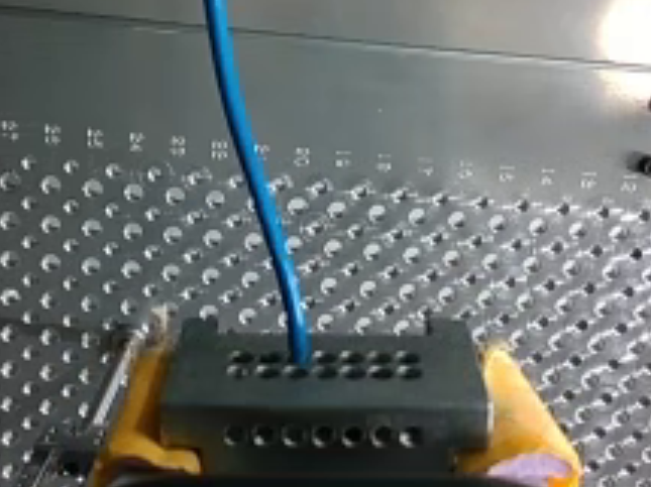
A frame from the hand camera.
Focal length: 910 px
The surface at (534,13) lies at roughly 423 millimetres from the camera.
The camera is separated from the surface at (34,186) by 441 millimetres.
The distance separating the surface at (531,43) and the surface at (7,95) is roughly 246 millimetres.
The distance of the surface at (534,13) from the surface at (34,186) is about 250 millimetres.
